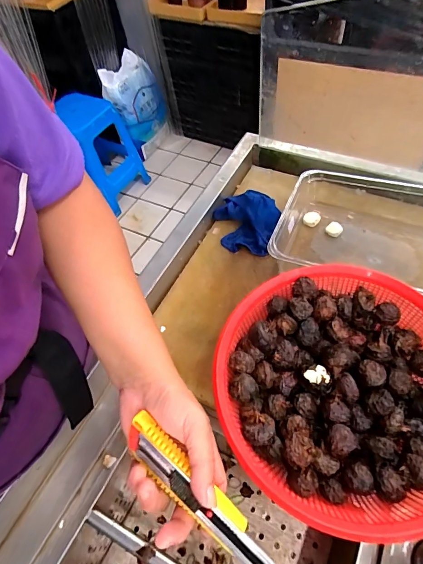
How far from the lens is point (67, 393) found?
1.247 ft

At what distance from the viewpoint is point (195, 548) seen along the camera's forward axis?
536mm

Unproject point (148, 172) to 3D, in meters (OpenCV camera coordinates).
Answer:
(-0.334, -0.591, 1.874)

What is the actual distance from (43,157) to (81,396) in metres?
0.262

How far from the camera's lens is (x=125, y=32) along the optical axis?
5.084 ft

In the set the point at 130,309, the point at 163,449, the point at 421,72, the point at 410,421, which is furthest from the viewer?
the point at 421,72

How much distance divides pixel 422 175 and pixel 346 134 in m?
1.109

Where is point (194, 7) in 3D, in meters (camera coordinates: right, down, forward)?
(-0.066, -1.104, 1.371)

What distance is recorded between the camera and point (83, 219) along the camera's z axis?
1.015 feet

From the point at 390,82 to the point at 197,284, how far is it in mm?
1186

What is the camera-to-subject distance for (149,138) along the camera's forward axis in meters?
1.880

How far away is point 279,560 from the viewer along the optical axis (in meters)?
0.515

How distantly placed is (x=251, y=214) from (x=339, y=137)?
1.268 meters

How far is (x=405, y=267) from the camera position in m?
0.555

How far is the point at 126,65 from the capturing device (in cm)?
163.7

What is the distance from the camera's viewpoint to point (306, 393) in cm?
40.6

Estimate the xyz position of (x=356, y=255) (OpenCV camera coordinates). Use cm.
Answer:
(24.4, -4.5, 57.1)

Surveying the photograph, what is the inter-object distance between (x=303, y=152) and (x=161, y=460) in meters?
0.608

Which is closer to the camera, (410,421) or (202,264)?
(410,421)

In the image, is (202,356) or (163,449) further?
(202,356)

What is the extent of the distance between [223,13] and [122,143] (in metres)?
0.742

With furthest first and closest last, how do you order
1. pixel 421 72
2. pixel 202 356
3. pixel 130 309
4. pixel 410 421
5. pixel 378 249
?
1. pixel 421 72
2. pixel 378 249
3. pixel 202 356
4. pixel 410 421
5. pixel 130 309

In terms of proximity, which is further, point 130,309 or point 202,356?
point 202,356
